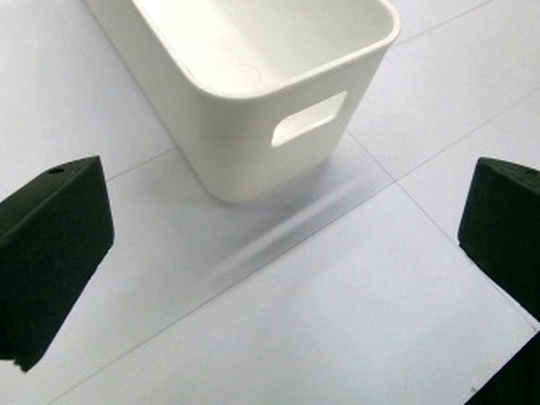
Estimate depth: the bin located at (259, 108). The bin located at (259, 108) sits about 13.4 cm away.
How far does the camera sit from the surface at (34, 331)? Maybe 6.5 cm.
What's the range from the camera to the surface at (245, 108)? It's 13.2 cm away.
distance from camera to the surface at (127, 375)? About 16.5 cm from the camera.
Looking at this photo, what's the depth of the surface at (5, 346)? Maybe 6.0 cm.
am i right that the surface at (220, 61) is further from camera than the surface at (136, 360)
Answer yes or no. Yes
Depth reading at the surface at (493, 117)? I'd say 26.4 cm.
